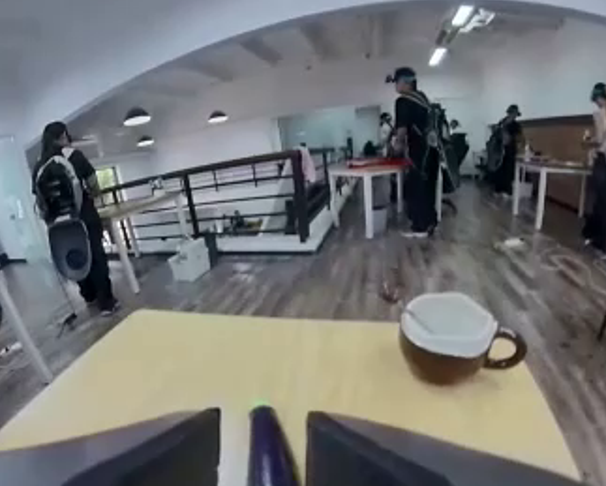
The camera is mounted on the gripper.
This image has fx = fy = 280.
Question: At what distance from the camera does pixel <518, 293> appear in m?
Answer: 1.79

Question: At what distance from the camera does pixel <434, 237> appear in m?
Answer: 3.02

Question: At what distance from the camera does pixel <94, 29> appear in m?
Answer: 2.56

Question: At what distance from the camera does pixel <233, 12> appear in m?
Answer: 2.29

Question: At what distance from the camera does pixel <469, 250> appear in m?
Answer: 2.60

